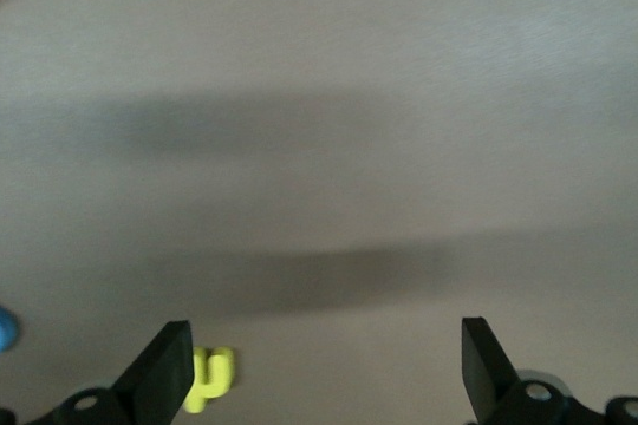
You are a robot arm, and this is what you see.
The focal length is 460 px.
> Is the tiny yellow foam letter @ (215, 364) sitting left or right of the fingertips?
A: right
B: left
B
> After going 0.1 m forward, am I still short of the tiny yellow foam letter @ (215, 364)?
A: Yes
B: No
B
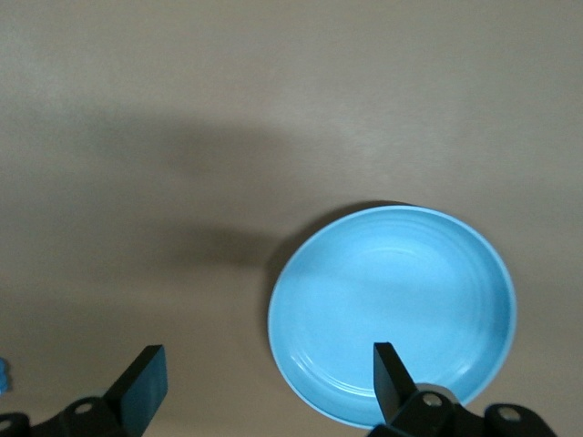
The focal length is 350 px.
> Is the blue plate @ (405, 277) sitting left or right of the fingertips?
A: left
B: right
B
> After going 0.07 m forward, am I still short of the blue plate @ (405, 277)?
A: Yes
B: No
A
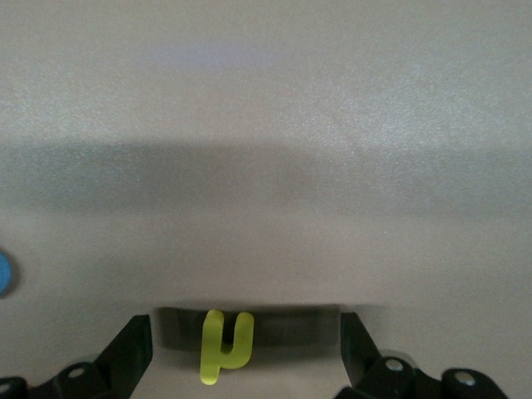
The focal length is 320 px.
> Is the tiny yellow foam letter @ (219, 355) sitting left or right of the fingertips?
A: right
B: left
B
